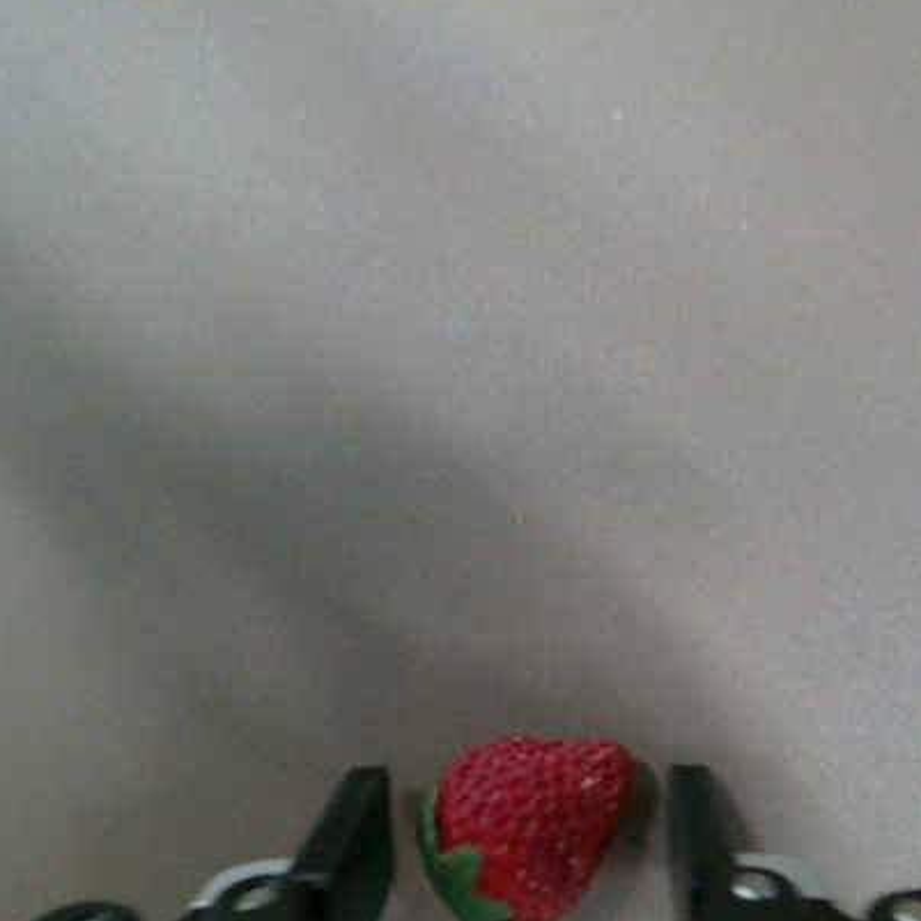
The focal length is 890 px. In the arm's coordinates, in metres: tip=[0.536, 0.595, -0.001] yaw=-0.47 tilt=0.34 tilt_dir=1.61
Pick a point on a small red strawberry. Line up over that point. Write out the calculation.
Small red strawberry: at (517, 825)
Spot straight below the gripper: (528, 814)
Error right in the image ≈ 0.004 m
Error up in the image ≈ 0.002 m
Image right, in the arm's axes = (cos(yaw), sin(yaw)) = (cos(-0.47), sin(-0.47)) = (0.892, -0.453)
Image up, in the arm's axes = (-sin(yaw), cos(yaw)) = (0.453, 0.892)
Move = error right × image right + error up × image up = 0.004 × (0.892, -0.453) + 0.002 × (0.453, 0.892) = (0.004, 0.000) m
Goal = tip + move = (0.536, 0.595) + (0.004, 0.000) = (0.540, 0.595) m
Distance to move = √(0.004² + 0.000²) = 0.004 m
Lined up to begin with (within 0.02 m)? 0.004 < 0.02, so yes
